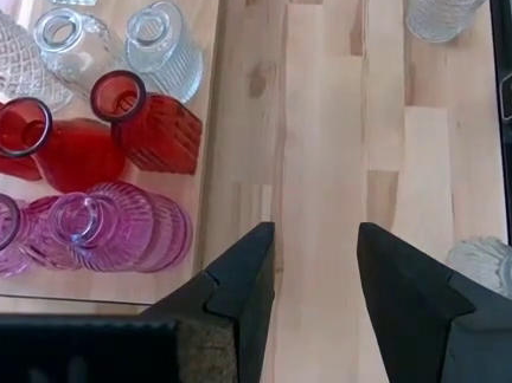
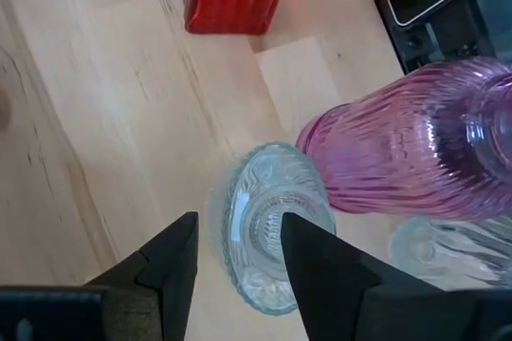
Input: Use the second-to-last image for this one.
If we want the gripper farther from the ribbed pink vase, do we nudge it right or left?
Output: Right
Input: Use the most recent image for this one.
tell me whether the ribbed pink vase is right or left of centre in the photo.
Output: Right
